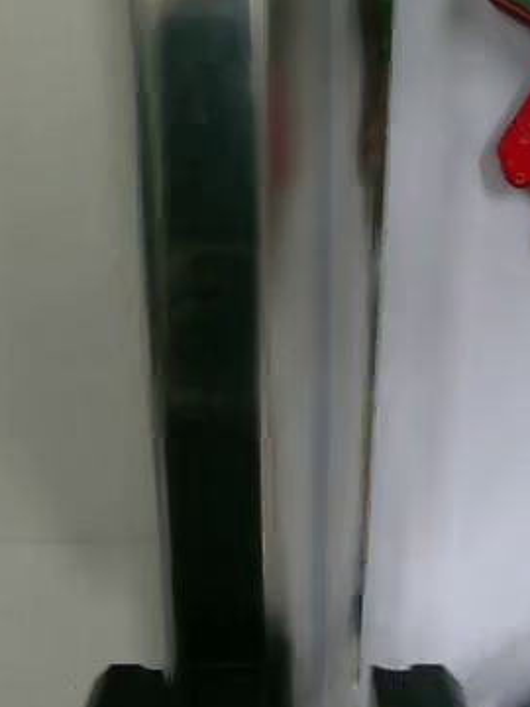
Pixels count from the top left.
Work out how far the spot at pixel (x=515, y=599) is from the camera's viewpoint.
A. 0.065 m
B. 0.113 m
B. 0.113 m
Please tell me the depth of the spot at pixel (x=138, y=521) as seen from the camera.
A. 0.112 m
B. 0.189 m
A. 0.112 m
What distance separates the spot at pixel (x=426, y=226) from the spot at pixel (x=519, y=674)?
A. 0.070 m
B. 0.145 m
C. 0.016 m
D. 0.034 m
A. 0.070 m
